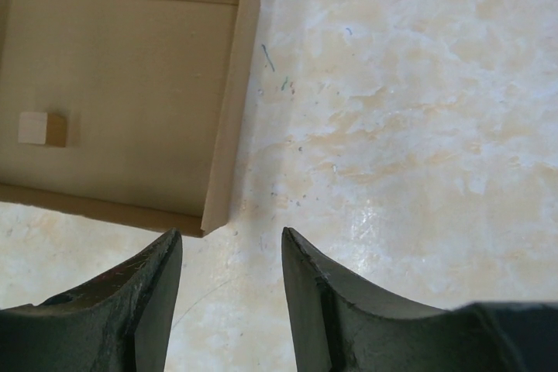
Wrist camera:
Q1. How big is the sideways gap from the hand to the box at (132, 66), and which way? Use a full sentence.
A1. Measured left/right from the fingertips, the box at (132, 66) sits 8.8 cm to the left.

Q2. Forward gap along the tool axis between gripper tips and the box at (132, 66)? Use a full sentence.
A2. The approach-axis offset between the TCP and the box at (132, 66) is 18.1 cm.

